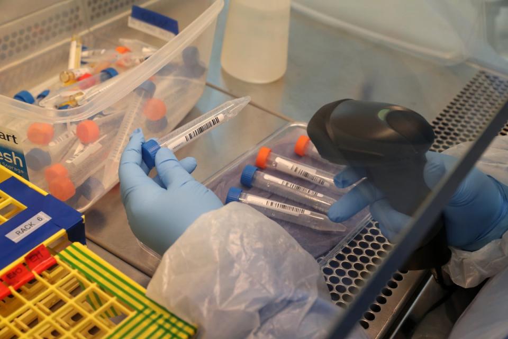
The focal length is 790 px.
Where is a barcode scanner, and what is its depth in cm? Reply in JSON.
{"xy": [384, 159], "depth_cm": 66.8}
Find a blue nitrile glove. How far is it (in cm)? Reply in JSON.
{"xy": [161, 195], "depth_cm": 66.5}
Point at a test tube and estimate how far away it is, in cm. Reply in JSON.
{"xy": [285, 211], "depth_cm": 80.6}
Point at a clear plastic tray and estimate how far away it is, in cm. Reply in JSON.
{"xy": [287, 150], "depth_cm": 89.9}
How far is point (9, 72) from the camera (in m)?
0.936
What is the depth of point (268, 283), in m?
0.602
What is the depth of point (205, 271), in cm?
59.3
